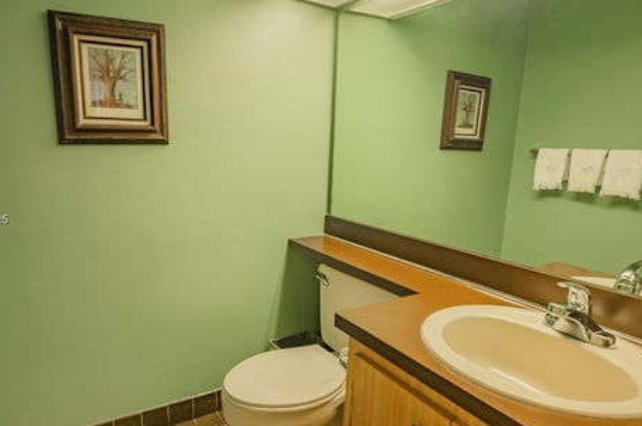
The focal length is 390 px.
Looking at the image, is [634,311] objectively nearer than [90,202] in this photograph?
Yes

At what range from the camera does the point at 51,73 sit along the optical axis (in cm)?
131

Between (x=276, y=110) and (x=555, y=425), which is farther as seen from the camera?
(x=276, y=110)

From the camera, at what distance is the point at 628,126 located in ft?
3.77

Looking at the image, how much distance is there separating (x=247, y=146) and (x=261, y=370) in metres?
0.98

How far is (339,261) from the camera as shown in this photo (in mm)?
1675

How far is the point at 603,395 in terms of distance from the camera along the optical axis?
0.96 metres

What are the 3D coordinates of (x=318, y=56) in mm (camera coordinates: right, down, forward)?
(-22, -762, 1941)

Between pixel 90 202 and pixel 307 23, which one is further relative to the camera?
pixel 307 23

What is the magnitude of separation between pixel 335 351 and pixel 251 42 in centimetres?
145

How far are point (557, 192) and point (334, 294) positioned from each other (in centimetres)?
94

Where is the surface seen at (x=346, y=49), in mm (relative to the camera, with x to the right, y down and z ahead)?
(115, -801, 1970)

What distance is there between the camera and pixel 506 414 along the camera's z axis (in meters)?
0.75

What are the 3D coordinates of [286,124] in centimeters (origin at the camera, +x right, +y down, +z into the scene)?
(-18, -43, 189)

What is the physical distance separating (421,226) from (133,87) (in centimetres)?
130

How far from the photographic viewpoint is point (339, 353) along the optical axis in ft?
5.80

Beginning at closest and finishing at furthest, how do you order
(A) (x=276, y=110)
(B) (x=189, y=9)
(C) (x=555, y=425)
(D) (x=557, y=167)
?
(C) (x=555, y=425) → (D) (x=557, y=167) → (B) (x=189, y=9) → (A) (x=276, y=110)

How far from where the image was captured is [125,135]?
147cm

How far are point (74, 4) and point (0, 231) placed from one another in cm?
86

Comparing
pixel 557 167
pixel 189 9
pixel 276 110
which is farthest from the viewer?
pixel 276 110

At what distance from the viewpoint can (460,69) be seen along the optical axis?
161cm

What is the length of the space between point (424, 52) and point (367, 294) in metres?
1.06

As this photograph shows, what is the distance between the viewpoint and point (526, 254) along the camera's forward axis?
1.37 metres
